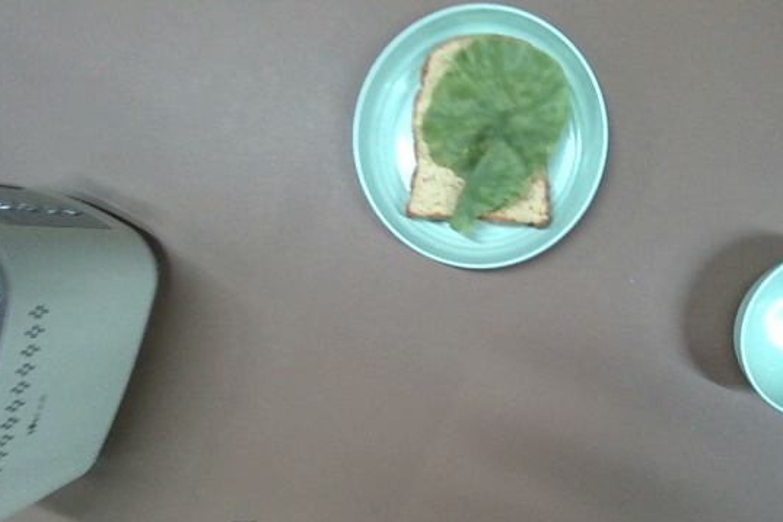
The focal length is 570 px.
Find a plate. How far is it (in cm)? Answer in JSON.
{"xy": [385, 155], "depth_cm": 46.2}
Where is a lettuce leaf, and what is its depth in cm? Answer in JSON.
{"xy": [497, 113], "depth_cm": 43.4}
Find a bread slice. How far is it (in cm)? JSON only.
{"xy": [436, 185], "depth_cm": 45.0}
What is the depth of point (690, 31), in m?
0.445
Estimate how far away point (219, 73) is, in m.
0.464
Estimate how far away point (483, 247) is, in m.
0.472
